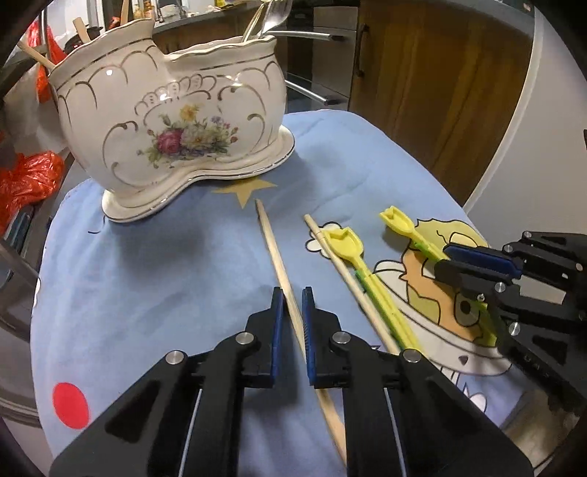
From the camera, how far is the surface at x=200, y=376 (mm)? 62 mm
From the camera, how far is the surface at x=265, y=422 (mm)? 87 mm
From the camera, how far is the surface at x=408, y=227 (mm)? 147 mm
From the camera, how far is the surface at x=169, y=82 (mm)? 98 mm
